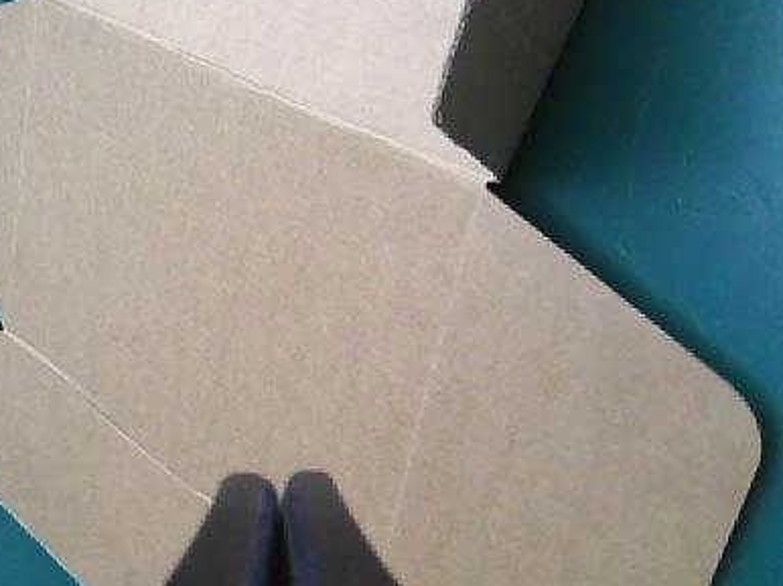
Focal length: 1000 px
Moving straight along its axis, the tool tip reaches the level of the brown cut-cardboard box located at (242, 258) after 28 centimeters.
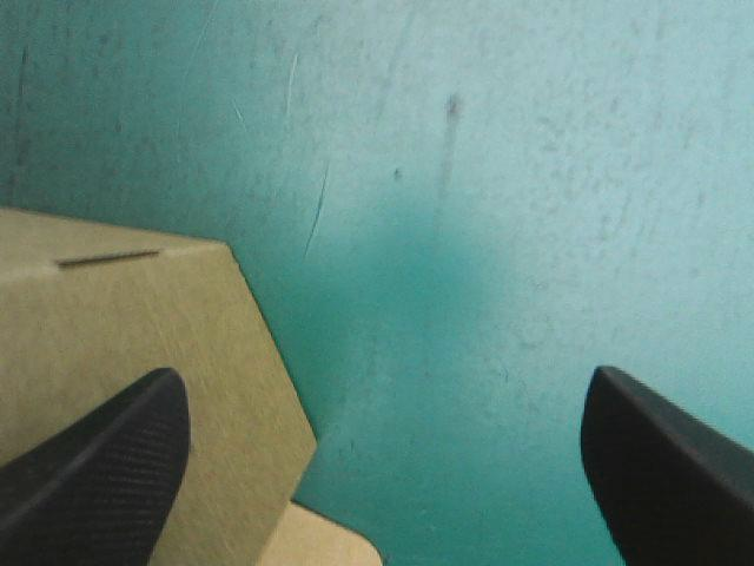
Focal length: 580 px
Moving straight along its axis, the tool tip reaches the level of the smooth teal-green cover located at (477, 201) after 14 centimeters.
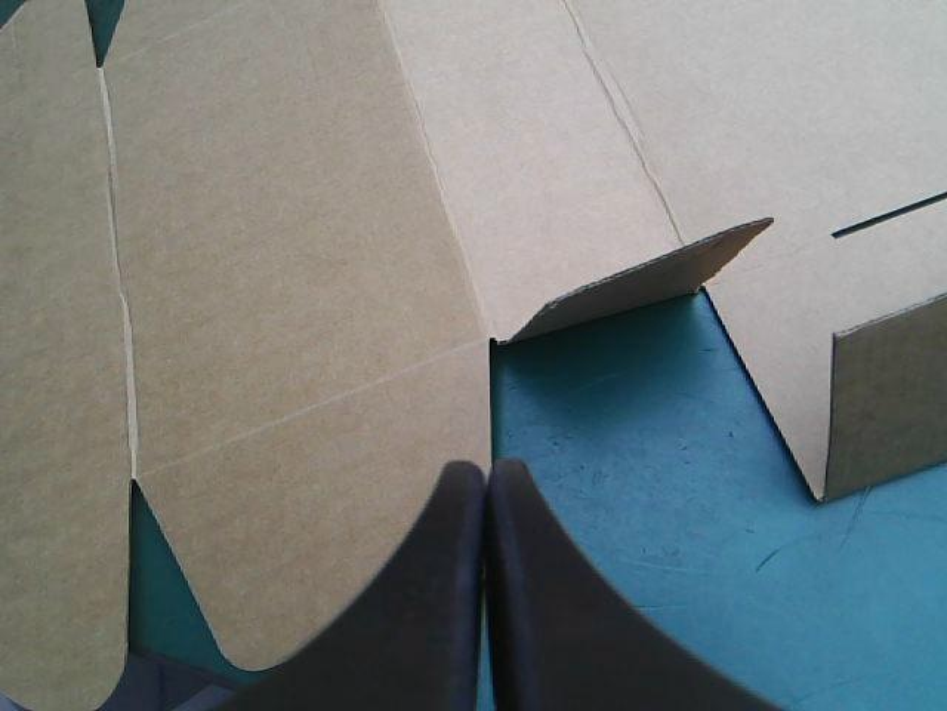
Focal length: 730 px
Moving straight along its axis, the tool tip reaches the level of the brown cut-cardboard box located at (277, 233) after 27 centimeters.
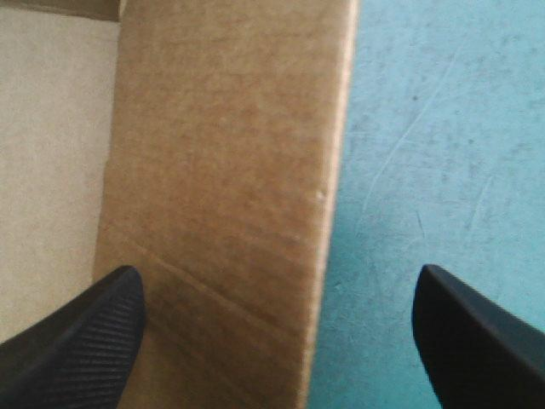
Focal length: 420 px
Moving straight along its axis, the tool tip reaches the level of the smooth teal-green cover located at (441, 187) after 8 centimeters.
